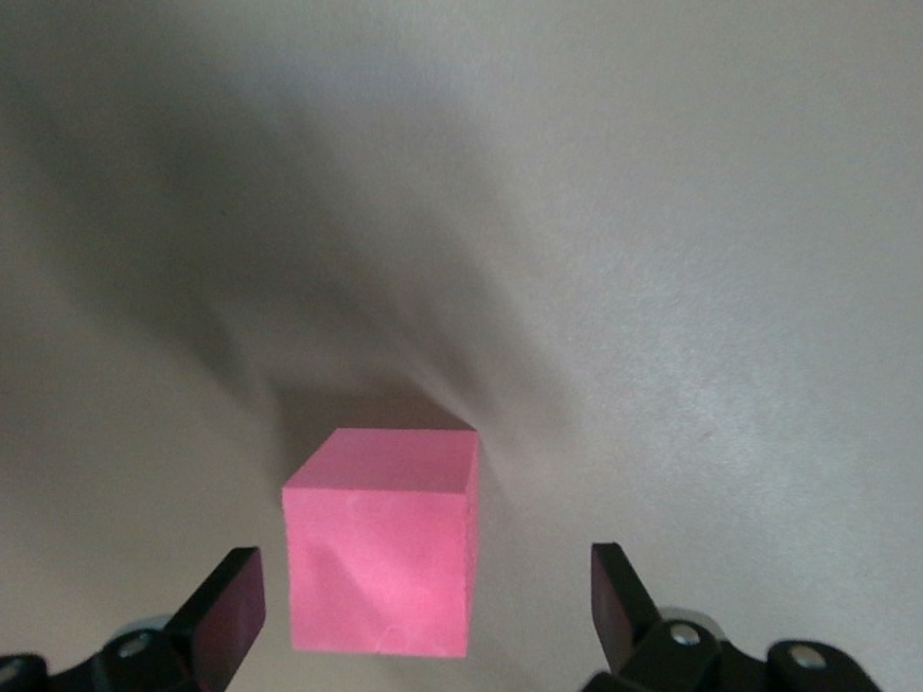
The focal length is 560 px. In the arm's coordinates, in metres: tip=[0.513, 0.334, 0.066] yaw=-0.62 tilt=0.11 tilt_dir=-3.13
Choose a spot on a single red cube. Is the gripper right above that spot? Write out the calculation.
Single red cube: at (382, 558)
Going straight down, the gripper lands at: (433, 531)
Offset right in the picture ≈ -0.017 m
Offset up in the picture ≈ -0.009 m
Picture right, in the arm's axes = (cos(yaw), sin(yaw)) = (cos(-0.62), sin(-0.62)) = (0.814, -0.581)
Picture up, in the arm's axes = (-sin(yaw), cos(yaw)) = (0.581, 0.814)
Move = offset right × picture right + offset up × picture up = -0.017 × (0.814, -0.581) + (-0.009) × (0.581, 0.814) = (-0.019, 0.003) m
New position = tip + move = (0.513, 0.334) + (-0.019, 0.003) = (0.494, 0.337) m
Length of the move = √((-0.019)² + 0.003²) = 0.019 m
Lined up (within 0.02 m)? 0.019 < 0.02, so yes
